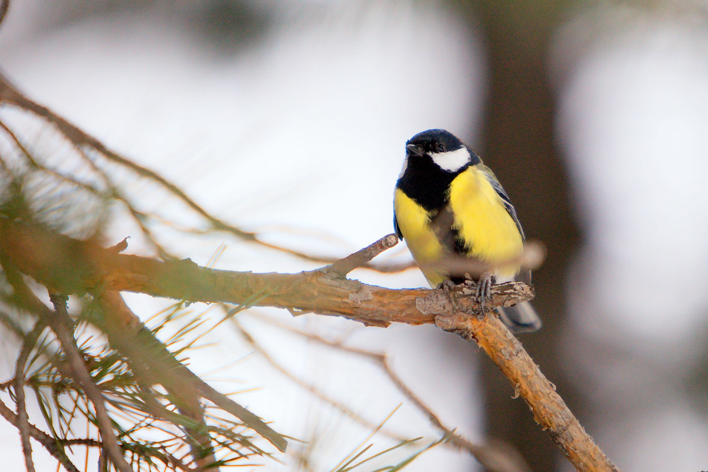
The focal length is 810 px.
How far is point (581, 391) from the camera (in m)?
0.496
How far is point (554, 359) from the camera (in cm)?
49.1
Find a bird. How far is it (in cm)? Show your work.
Position in the image: (460, 220)
Endpoints: (412, 137), (524, 331)
Size in the image = sqrt((524 - 412)**2 + (331 - 137)**2) = 224 px
Actual size ~ 10.8 cm
Distance from the camera = focal length * actual size / size in the image = 810 * 10.8 / 224 = 39.1 cm
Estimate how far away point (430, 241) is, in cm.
38.4
